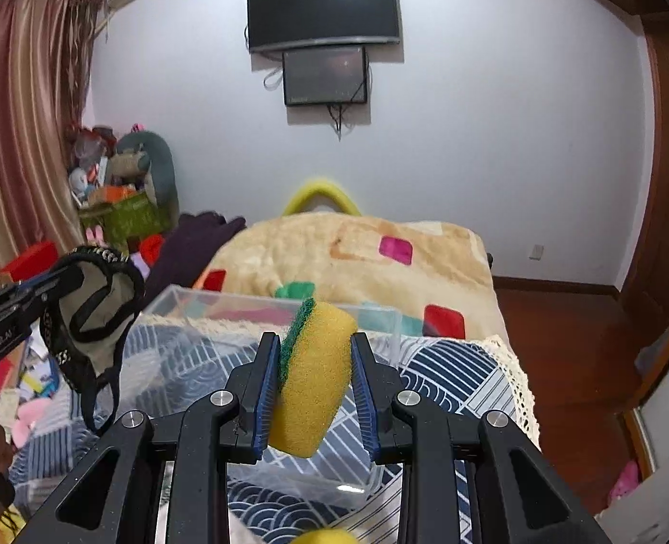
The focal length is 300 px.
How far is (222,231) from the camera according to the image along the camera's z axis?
0.84 m

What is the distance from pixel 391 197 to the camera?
147.2 centimetres

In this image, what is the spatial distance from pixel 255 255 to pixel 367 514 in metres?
0.64

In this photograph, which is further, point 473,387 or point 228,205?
point 228,205

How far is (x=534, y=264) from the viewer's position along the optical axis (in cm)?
149.9

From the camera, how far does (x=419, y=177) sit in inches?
54.86

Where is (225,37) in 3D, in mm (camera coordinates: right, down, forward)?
(-547, -1249, 1124)

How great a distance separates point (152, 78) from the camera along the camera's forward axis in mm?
1253

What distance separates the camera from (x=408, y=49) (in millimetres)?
1079

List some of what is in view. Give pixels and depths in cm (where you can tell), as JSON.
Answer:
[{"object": "clear plastic bin", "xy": [207, 368]}, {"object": "bed", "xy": [463, 360], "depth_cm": 26.4}]

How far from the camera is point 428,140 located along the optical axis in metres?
1.29

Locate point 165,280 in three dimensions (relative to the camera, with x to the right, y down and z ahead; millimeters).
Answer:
(-448, 23, 697)

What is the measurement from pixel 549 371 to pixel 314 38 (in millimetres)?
1869

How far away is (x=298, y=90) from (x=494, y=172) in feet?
3.45

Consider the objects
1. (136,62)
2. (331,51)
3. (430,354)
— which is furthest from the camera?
(136,62)

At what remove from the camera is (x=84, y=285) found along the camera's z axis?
0.489 ft

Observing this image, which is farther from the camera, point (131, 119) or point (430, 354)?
point (131, 119)

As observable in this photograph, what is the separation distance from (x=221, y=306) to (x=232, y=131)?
4.650 feet
